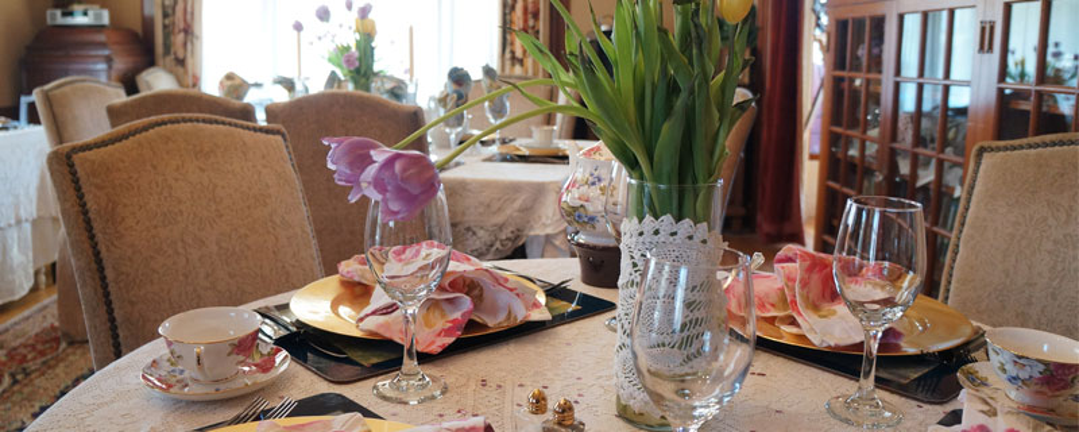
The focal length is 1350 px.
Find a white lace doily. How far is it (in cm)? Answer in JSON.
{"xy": [631, 280], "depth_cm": 133.4}
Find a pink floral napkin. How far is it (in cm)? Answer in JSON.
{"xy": [445, 301], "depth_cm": 156.6}
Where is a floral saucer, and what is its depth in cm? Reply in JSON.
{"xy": [217, 390], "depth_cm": 137.7}
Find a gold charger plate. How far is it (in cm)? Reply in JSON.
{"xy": [356, 297], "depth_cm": 167.2}
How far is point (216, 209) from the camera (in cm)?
189.5
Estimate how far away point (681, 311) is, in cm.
115.5
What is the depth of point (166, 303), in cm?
178.7
